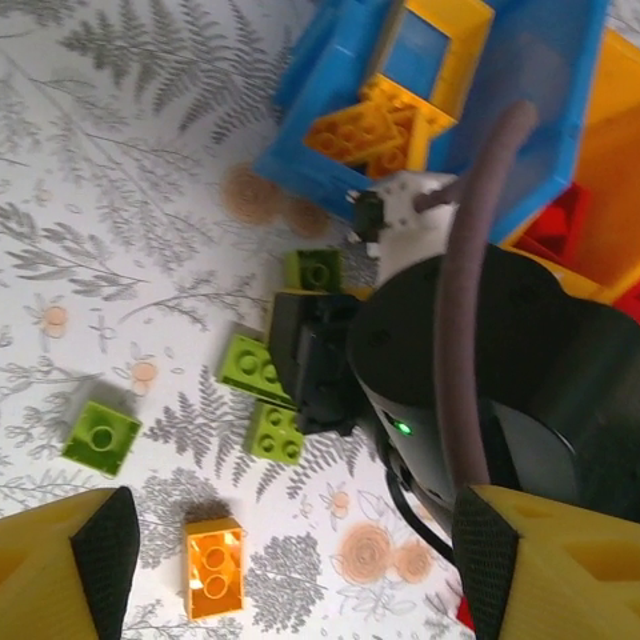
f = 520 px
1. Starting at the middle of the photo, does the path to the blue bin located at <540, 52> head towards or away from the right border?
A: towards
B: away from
A
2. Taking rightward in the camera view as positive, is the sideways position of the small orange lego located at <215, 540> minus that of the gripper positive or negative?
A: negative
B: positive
A
